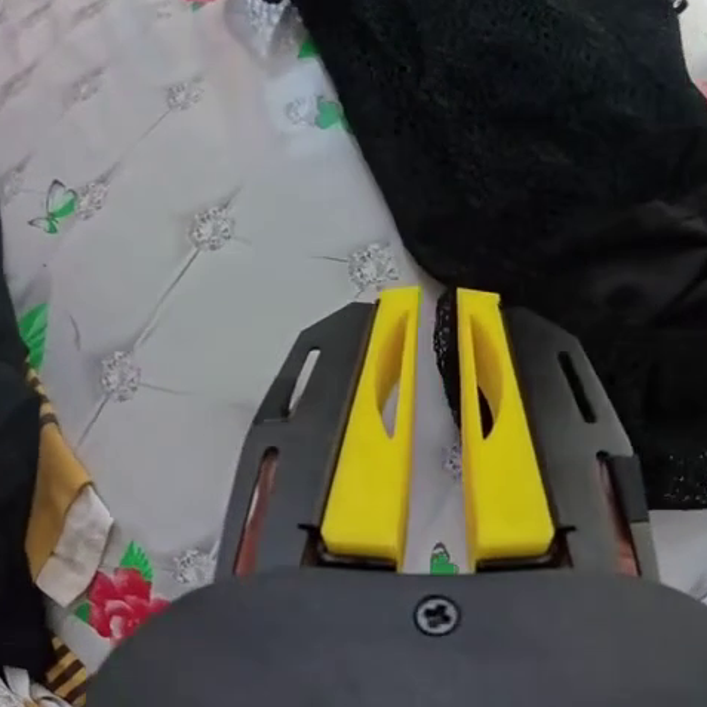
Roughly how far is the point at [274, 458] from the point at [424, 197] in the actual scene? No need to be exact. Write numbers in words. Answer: Twenty-two centimetres.
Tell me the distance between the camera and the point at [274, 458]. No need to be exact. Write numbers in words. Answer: Eight centimetres.
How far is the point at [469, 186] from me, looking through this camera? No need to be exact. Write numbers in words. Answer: Twenty-five centimetres.
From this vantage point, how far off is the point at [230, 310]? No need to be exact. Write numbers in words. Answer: Twenty-seven centimetres.
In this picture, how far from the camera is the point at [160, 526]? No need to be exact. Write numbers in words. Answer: Twenty-five centimetres.
